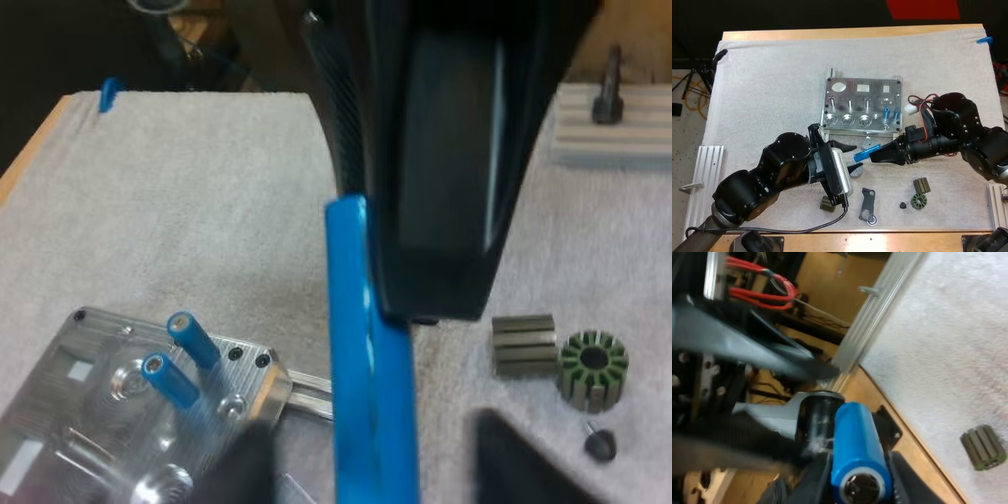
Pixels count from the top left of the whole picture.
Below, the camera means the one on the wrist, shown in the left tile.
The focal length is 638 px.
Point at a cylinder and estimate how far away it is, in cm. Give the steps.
Pixel: (173, 382)
Endpoints: (158, 391), (180, 369)
Size in pixels = √((180 - 158)² + (391 - 369)²) = 31 px
Real size ≈ 1.9 cm
Distance from the camera = focal length · real size / size in pixels = 638 · 1.9 / 31 = 39.1 cm
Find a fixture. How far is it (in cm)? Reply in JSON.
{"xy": [94, 440], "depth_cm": 42.5}
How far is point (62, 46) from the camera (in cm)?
113.7
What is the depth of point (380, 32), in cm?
12.6
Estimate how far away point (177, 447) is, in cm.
40.9
